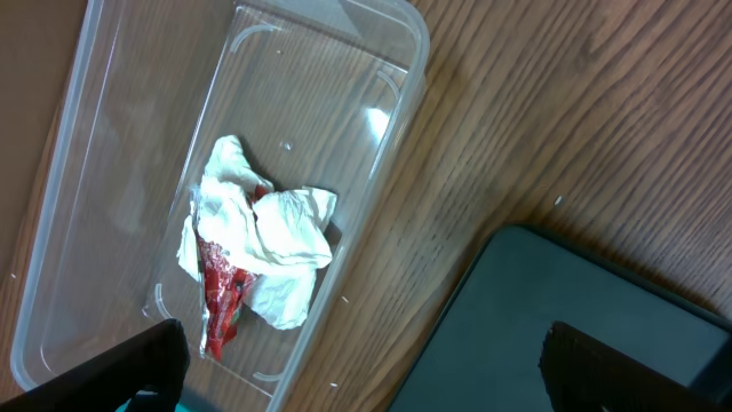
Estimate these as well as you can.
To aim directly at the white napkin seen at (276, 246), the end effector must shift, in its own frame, down.
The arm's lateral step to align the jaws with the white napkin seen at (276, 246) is 6.2 centimeters left.
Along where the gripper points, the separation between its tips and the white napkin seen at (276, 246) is 15.2 centimeters.
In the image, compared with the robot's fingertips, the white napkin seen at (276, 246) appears higher.
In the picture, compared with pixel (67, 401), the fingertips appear higher.
